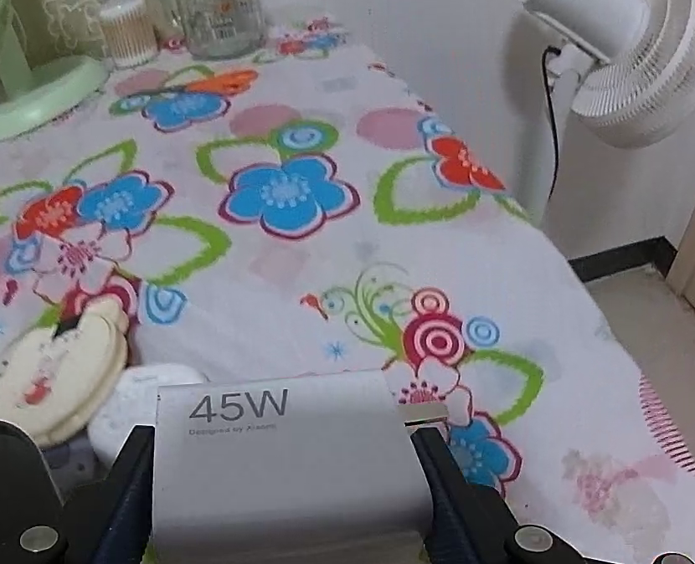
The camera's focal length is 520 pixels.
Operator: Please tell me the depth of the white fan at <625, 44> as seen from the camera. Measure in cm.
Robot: 52.2 centimetres
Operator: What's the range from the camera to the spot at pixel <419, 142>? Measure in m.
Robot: 0.334 metres
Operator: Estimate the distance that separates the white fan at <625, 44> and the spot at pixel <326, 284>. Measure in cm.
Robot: 54.1 centimetres
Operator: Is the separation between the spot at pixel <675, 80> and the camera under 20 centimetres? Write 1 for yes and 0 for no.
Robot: 0
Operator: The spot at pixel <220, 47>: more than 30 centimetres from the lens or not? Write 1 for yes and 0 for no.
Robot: 1
